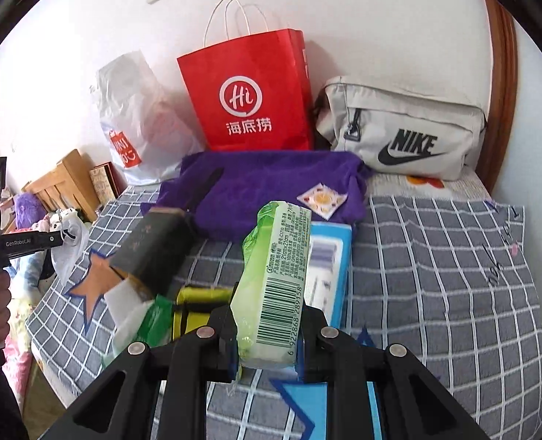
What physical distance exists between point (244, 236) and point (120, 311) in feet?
0.646

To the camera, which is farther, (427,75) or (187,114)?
(187,114)

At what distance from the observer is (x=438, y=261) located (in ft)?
0.784

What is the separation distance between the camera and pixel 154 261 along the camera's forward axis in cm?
25.9

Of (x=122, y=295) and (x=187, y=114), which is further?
(x=187, y=114)

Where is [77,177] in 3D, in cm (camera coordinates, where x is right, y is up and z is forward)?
(-83.2, 19.6, 70.1)

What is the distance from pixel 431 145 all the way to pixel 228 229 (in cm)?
37.9

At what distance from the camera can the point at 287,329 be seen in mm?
85

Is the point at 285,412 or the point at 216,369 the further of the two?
the point at 285,412

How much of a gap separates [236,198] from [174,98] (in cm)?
37.1

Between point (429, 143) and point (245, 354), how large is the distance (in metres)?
0.426

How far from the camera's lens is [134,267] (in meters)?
0.239

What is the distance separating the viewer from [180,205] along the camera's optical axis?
15.49 inches

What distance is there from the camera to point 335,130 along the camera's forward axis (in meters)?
0.397

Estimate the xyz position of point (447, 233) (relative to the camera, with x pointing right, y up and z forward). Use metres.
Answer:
(0.270, -0.017, 0.268)

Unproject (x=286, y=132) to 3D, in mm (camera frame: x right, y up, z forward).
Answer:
(30, 169, 414)

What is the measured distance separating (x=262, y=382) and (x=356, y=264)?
17.4cm

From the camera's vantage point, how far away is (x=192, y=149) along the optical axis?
1.589 ft

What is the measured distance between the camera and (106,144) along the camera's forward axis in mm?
675

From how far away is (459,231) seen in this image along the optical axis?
0.264 metres

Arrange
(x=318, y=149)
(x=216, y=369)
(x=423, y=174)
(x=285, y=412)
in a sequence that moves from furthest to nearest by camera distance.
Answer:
(x=318, y=149) > (x=423, y=174) > (x=285, y=412) > (x=216, y=369)

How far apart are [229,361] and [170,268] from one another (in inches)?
10.03

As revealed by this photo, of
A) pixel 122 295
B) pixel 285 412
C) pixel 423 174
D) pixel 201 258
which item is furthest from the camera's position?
pixel 423 174
